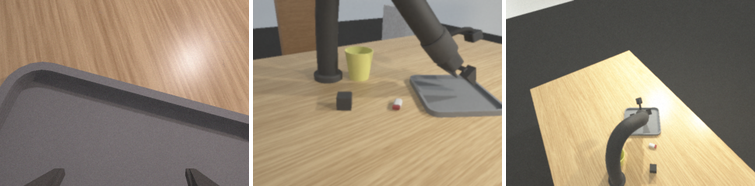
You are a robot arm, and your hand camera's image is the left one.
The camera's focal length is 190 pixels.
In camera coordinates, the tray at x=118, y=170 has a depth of 14.1 centimeters.
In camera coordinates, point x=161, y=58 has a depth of 18.5 centimeters.
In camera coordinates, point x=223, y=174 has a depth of 14.0 centimeters.
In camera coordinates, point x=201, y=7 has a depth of 21.1 centimeters.
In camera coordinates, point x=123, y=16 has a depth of 20.4 centimeters.
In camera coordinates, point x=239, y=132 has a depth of 15.3 centimeters.
